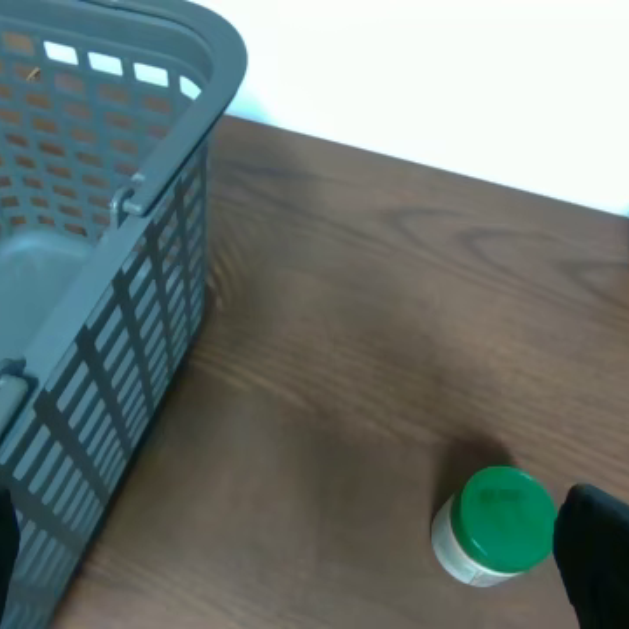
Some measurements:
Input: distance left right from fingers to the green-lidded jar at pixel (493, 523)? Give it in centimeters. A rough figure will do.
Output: 14 to the right
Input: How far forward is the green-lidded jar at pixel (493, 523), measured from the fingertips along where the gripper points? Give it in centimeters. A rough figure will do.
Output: 20
